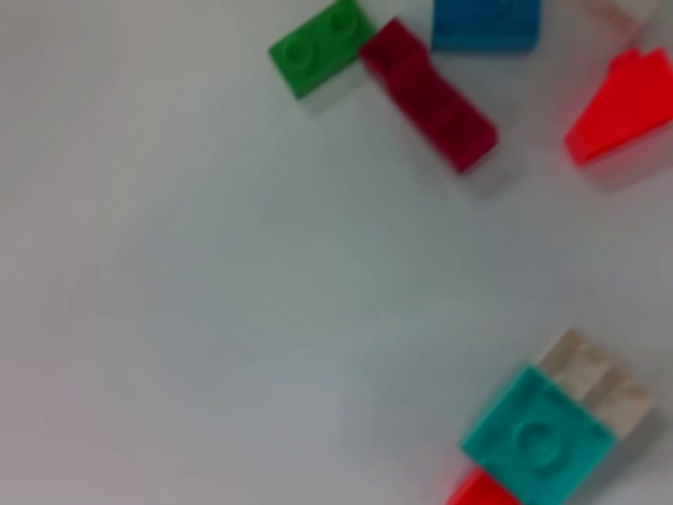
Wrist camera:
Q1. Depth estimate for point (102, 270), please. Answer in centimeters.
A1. About 20.9 centimeters

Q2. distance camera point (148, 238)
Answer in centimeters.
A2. About 20.9 centimeters

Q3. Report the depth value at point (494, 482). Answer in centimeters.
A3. About 18.4 centimeters

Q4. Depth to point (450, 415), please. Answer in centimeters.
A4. About 19.5 centimeters

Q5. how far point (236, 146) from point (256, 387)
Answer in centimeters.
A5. About 7.8 centimeters

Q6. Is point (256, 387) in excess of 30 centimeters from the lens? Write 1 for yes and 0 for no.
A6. 0

